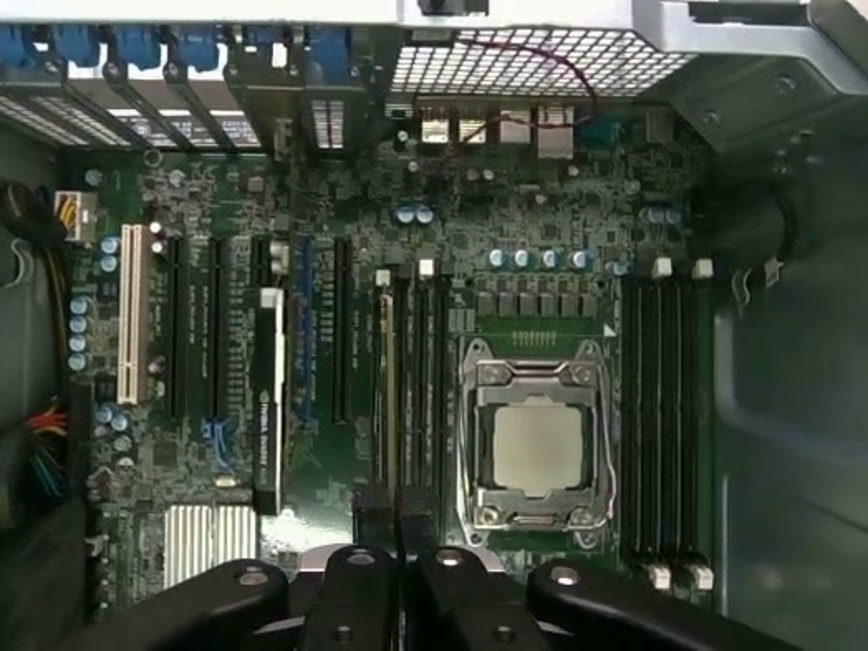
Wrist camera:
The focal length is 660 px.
How wide is the processor @ x=539, y=446, for grasping purposes?
=> 0.045 m
I'd like the distance from the camera to the processor @ x=539, y=446.
=> 0.319 m
how far away is the ram @ x=390, y=385 from the camera in this shot
=> 0.323 m
